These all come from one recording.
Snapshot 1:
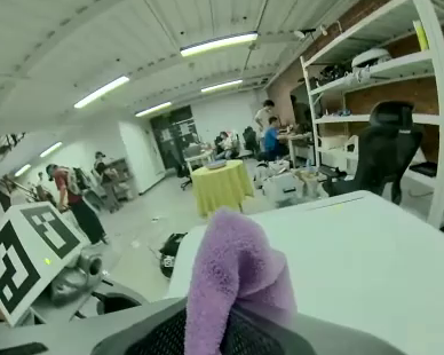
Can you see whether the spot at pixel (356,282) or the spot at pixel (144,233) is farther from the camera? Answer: The spot at pixel (144,233).
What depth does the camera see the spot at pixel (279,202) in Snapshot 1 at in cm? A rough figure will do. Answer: 234 centimetres.
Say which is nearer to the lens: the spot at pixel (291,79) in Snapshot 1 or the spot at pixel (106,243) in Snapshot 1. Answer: The spot at pixel (106,243) in Snapshot 1.
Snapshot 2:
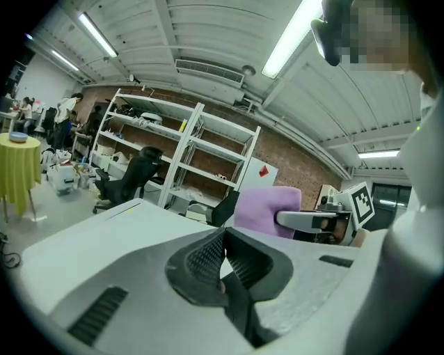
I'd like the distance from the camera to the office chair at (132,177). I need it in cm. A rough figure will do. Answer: 90 centimetres.
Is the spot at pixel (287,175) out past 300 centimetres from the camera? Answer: No.
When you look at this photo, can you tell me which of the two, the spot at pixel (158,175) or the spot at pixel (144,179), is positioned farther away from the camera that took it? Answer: The spot at pixel (158,175).
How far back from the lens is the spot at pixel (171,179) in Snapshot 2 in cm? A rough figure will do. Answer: 149 centimetres.
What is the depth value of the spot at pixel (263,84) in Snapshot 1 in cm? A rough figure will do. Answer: 559 centimetres.
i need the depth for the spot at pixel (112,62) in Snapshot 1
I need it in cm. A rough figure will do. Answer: 258 centimetres.
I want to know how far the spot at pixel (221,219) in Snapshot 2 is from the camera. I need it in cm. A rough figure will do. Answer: 101 centimetres.
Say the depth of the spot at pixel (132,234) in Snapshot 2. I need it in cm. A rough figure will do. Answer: 29 centimetres.
